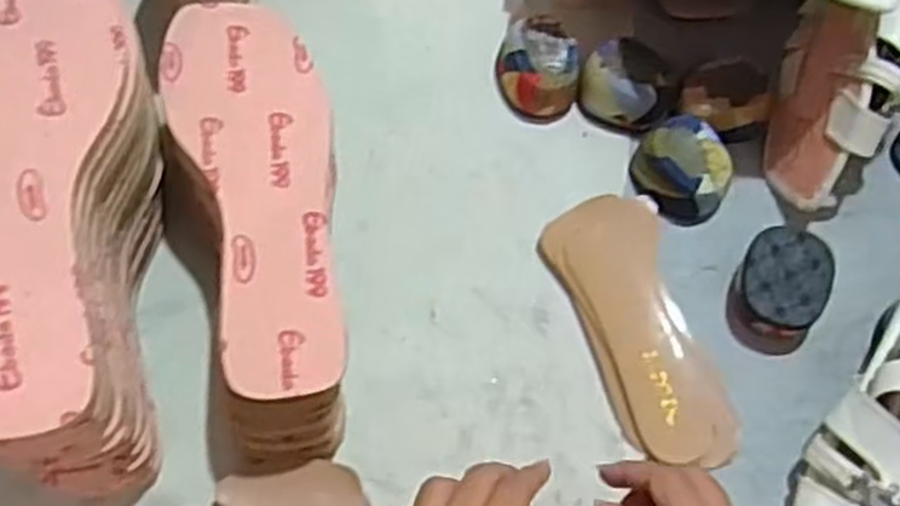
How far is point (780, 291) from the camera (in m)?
0.534
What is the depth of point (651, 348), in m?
0.549
